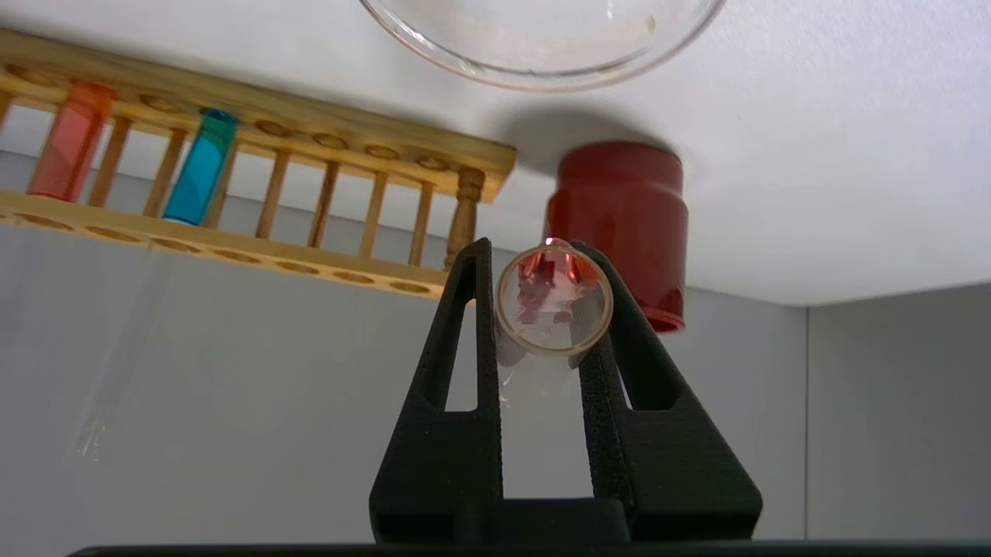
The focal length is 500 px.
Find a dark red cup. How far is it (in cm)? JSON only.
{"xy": [619, 225], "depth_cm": 24.3}
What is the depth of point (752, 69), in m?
0.188
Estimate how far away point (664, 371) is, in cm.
8.6
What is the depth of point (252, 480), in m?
0.406
